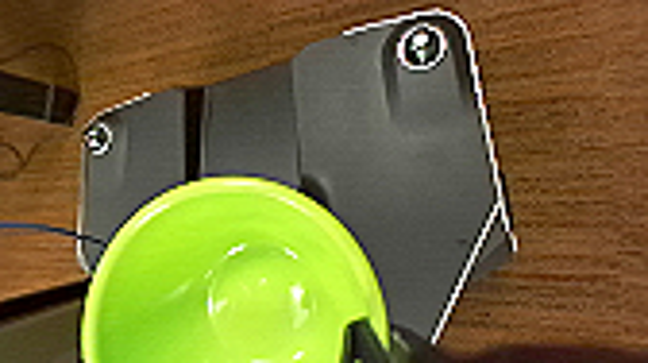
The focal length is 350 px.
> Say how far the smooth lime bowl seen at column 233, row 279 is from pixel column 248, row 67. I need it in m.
Roughly 0.546 meters in a straight line.
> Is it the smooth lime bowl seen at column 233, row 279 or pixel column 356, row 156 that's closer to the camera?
It looks like the smooth lime bowl seen at column 233, row 279 is nearer.
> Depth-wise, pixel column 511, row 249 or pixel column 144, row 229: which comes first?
Pretty sure it's pixel column 144, row 229.
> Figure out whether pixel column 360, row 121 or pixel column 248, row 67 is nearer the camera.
Pixel column 360, row 121 is the nearer one.
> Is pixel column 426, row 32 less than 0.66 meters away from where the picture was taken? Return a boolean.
True
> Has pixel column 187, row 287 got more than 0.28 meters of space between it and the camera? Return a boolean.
False
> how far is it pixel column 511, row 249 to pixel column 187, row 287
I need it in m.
Best guess: 0.389 meters.
